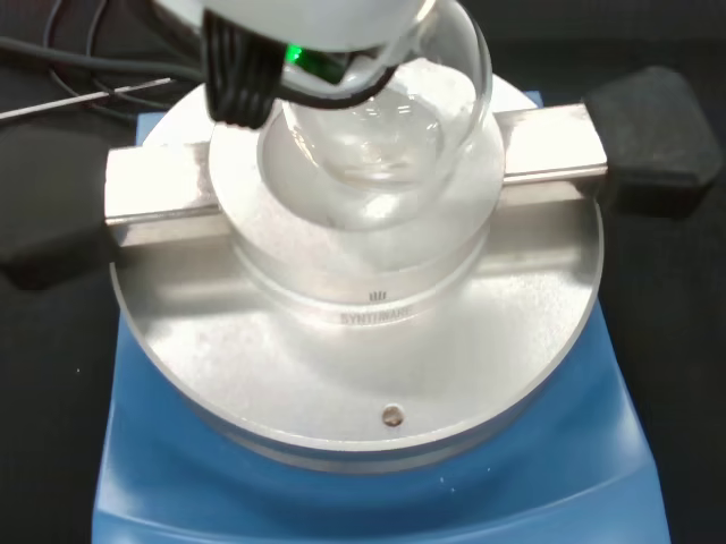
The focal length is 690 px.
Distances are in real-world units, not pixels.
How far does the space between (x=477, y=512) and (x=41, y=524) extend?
0.151 metres

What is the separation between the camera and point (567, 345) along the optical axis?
19.1 centimetres

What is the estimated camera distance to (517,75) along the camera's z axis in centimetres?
36.8

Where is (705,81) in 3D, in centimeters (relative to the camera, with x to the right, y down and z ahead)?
(17.9, -10.2, 36.9)

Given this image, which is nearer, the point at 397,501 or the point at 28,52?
the point at 397,501

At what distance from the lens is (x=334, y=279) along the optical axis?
0.574 feet

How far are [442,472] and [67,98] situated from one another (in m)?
0.284

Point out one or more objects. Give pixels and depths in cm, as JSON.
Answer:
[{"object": "bulb", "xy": [380, 125], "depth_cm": 17.9}]

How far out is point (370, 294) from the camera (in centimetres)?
18.1

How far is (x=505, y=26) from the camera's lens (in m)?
0.386

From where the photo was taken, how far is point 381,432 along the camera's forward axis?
177mm

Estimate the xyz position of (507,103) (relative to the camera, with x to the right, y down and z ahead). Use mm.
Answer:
(48, -57, 235)

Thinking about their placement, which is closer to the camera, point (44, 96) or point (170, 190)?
point (170, 190)

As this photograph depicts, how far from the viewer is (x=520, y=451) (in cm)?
20.8

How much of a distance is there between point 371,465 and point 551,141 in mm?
104

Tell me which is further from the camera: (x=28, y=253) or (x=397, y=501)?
(x=397, y=501)

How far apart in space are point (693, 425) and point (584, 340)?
7.8 centimetres

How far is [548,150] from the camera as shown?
0.195 m
